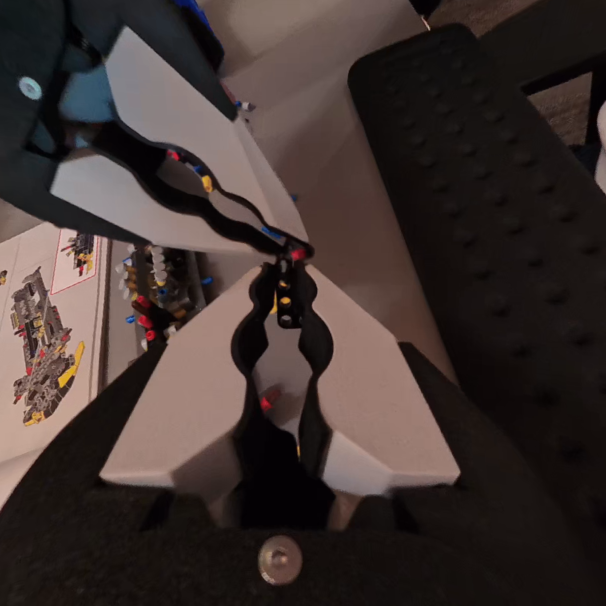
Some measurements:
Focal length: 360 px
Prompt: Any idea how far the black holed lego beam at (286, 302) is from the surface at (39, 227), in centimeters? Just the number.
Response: 36.9

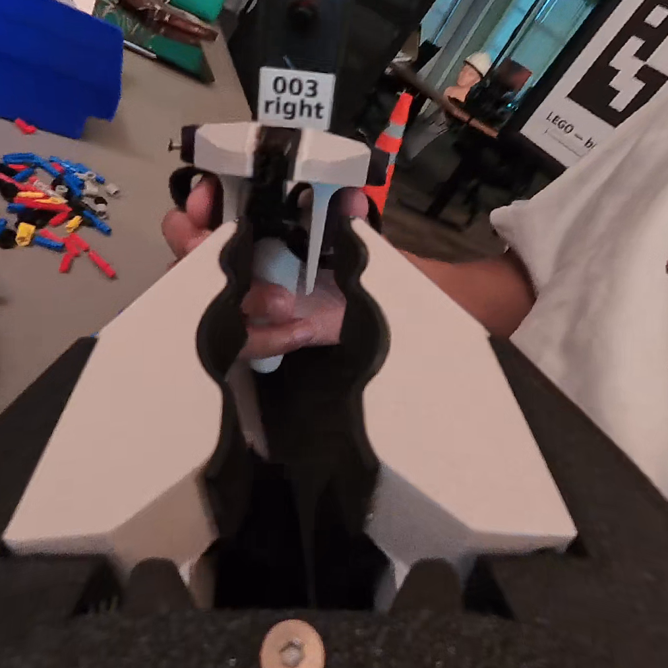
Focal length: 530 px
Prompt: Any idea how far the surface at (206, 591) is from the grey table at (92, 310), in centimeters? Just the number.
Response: 16.1

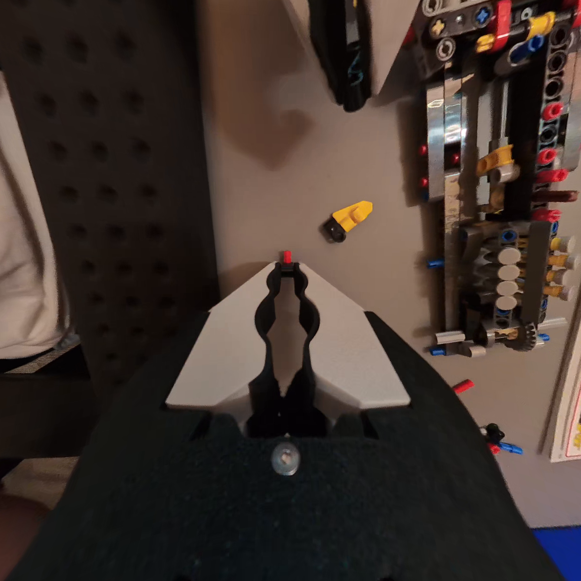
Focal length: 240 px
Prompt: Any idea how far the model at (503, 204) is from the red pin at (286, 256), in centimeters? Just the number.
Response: 11.8

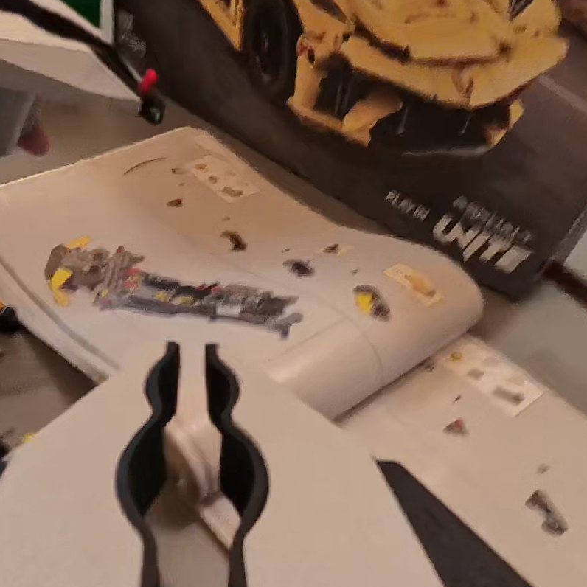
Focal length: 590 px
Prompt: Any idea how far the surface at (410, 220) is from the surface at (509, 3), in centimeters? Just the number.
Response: 12.1

